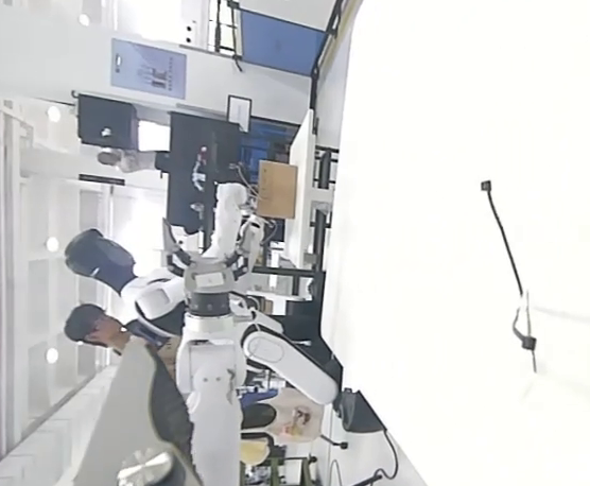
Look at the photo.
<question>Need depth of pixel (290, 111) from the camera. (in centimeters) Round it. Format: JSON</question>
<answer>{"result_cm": 508}</answer>
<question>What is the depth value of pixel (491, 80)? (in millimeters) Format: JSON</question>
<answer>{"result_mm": 323}</answer>
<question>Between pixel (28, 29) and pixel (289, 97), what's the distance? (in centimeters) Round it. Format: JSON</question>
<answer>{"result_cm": 191}</answer>
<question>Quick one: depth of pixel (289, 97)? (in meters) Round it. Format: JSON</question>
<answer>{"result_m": 5.08}</answer>
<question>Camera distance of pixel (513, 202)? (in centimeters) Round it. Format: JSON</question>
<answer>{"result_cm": 27}</answer>
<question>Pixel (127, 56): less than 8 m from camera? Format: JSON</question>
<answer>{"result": true}</answer>
